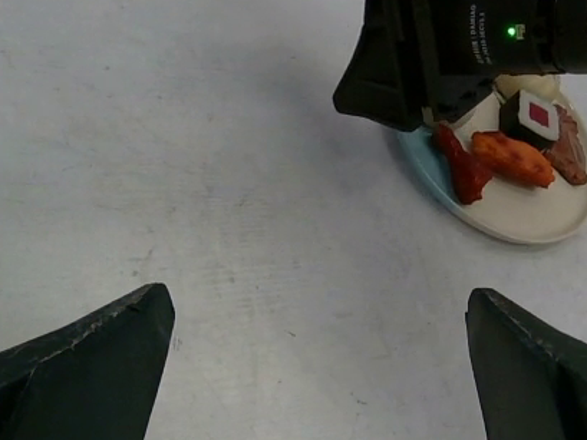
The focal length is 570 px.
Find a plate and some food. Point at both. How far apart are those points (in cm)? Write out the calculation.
Plate: at (521, 215), depth ~ 45.3 cm
Food: at (514, 159), depth ~ 43.6 cm
Offset in the image plane ~ 4.4 cm
Depth offset = 45.3 - 43.6 = 1.7 cm
Total distance = sqrt(offset in the image plane**2 + depth offset**2) = sqrt(4.4**2 + 1.7**2) = 4.7 cm
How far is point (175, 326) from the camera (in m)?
0.30
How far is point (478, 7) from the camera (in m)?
0.27
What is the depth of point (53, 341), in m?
0.10
